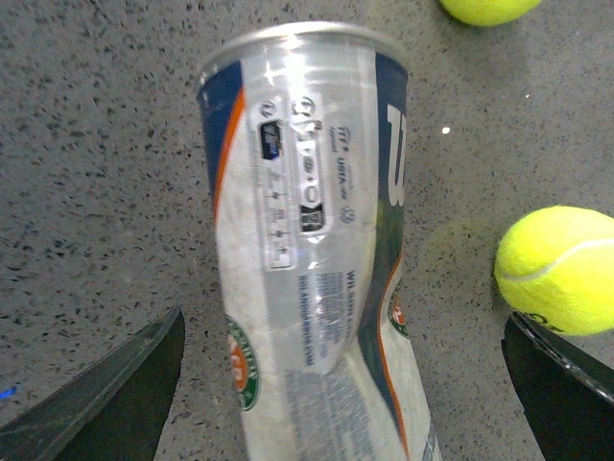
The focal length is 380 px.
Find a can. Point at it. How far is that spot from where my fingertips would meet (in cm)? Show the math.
Where the fingertips would meet: at (337, 321), depth ≈ 10.0 cm
Can: at (303, 103), depth ≈ 9.4 cm
Ahead = object depth - fingertip depth = 9.4 - 10.0 = -0.6 cm
Right of the fingertips ≈ -0.9 cm
Down from the fingertips ≈ -5.5 cm
Distance = √(ahead² + right² + down²) = √((-0.6)² + (-0.9)² + (-5.5)²) = 5.6 cm
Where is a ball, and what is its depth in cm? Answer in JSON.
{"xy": [554, 254], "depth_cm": 18.0}
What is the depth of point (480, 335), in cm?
21.6
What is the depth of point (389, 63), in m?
0.103
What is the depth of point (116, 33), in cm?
14.8
